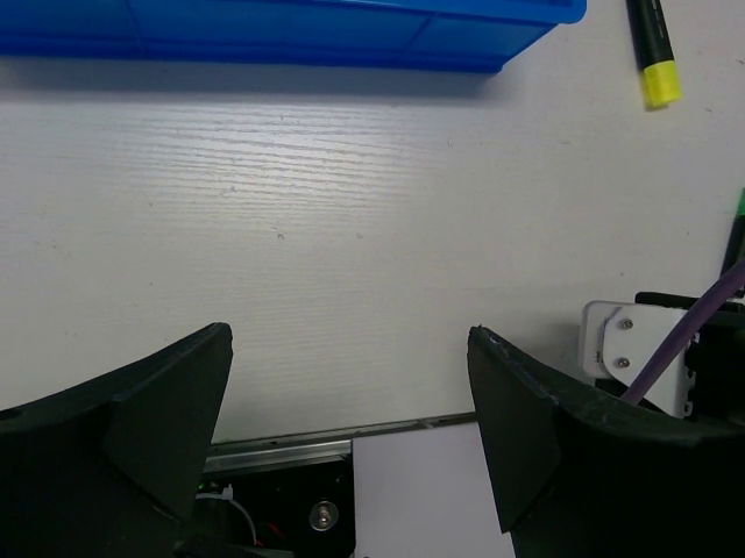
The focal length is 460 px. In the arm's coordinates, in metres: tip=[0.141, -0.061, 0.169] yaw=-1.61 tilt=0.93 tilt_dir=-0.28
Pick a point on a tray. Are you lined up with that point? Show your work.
Tray: pixel (291, 23)
Spot straight below the gripper: (280, 310)
Offset right in the image: about -0.003 m
Offset up in the image: about 0.163 m
Image right, in the arm's axes = (cos(yaw), sin(yaw)) = (cos(-1.61), sin(-1.61)) = (-0.039, -0.999)
Image up, in the arm's axes = (-sin(yaw), cos(yaw)) = (0.999, -0.039)
Move = offset right * image right + offset up * image up = -0.003 * (-0.039, -0.999) + 0.163 * (0.999, -0.039) = (0.163, -0.003) m
New position = tip + move = (0.141, -0.061) + (0.163, -0.003) = (0.304, -0.064) m
Distance to move = sqrt(0.163^2 + (-0.003)^2) = 0.163 m
Lined up (within 0.02 m)? 0.163 >= 0.02, so no
